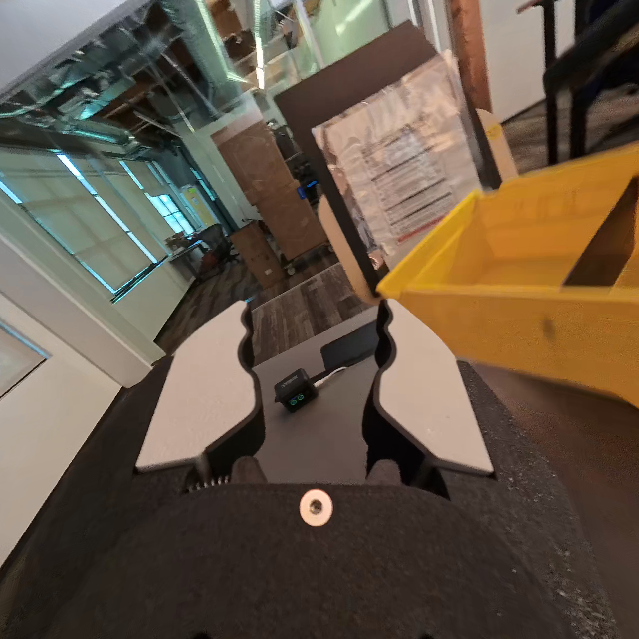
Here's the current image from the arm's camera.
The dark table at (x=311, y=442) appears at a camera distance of 1.6 feet.
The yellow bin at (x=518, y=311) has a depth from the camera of 0.7 feet.
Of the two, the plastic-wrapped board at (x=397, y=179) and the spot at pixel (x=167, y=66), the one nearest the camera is the plastic-wrapped board at (x=397, y=179).
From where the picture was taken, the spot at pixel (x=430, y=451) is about 0.2 feet away.
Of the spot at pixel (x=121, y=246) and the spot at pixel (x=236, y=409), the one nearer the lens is the spot at pixel (x=236, y=409).
